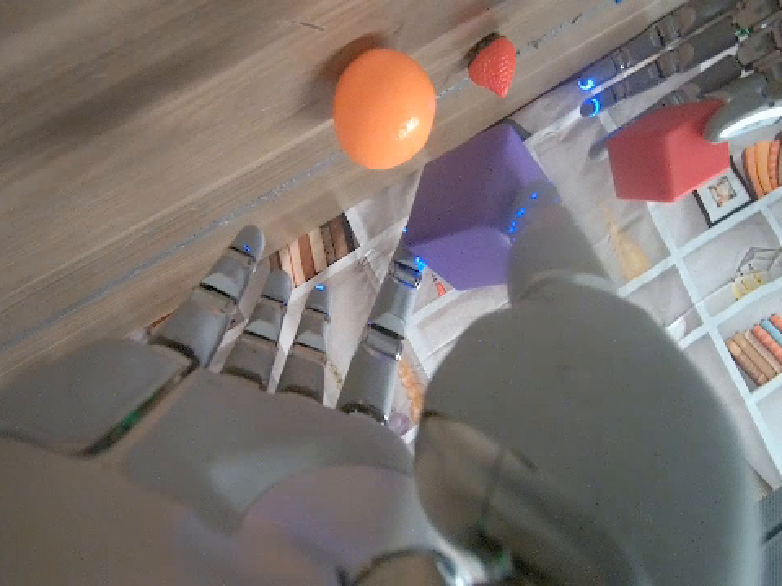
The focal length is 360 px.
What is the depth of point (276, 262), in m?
0.640
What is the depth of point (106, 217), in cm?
26.6
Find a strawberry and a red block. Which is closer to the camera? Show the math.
Strawberry: pixel (492, 67), depth ≈ 34.1 cm
Red block: pixel (665, 161), depth ≈ 20.9 cm
Compare the depths: 20.9 < 34.1
Closer to the camera: red block
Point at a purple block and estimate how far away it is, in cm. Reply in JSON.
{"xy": [481, 178], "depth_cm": 12.4}
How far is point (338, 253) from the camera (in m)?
0.660
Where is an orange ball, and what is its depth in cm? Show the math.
Pixel: (383, 91)
Edge pixels: (334, 109), (434, 109)
Apparent size = 434 - 334 = 100 px
True size ≈ 6.8 cm
Distance from the camera = focal length × true size / apparent size = 360 × 6.8 / 100 = 24.5 cm
